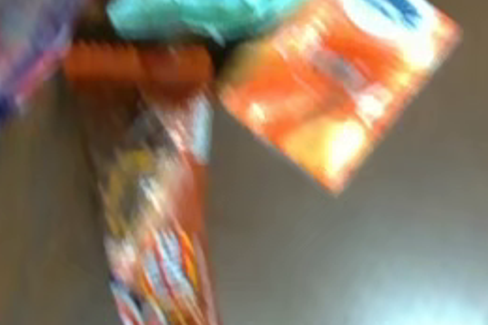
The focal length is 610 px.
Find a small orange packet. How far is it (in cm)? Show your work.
Pixel: (323, 81)
Edges: (285, 22), (399, 111)
Size in the image = √((399 - 285)² + (111 - 22)²) = 145 px
True size ≈ 4.9 cm
Depth = focal length · true size / size in the image = 610 · 4.9 / 145 = 20.6 cm
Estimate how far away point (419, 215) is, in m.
0.244
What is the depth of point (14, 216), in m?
0.215
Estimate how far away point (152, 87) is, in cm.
19.6
